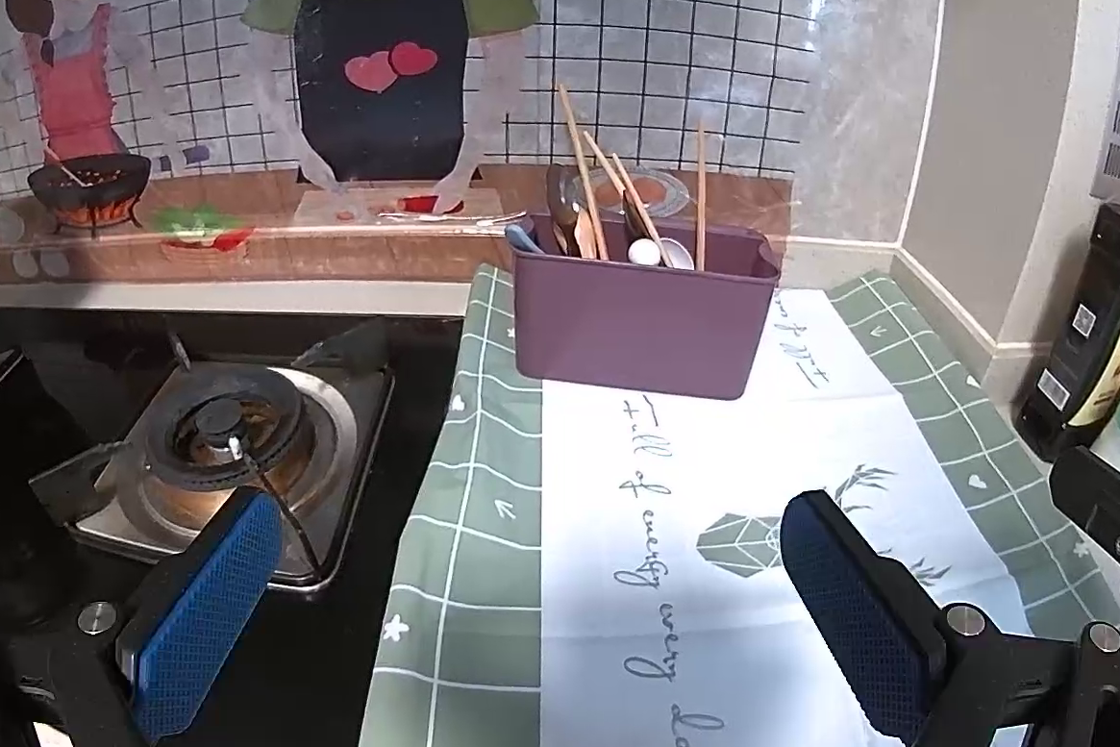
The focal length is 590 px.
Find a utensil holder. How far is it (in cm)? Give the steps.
Position in the image: (620, 326)
Edges: (514, 293), (766, 316)
Size in the image = sqrt((766 - 514)**2 + (316 - 293)**2) = 253 px
Actual size ~ 17.9 cm
Depth = focal length * actual size / size in the image = 590 * 17.9 / 253 = 41.7 cm
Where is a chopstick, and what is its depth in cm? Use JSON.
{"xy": [572, 126], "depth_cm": 45.0}
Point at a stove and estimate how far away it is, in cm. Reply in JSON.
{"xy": [48, 395], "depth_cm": 40.2}
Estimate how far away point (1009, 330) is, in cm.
38.6
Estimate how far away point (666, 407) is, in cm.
42.4
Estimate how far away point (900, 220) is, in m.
0.546
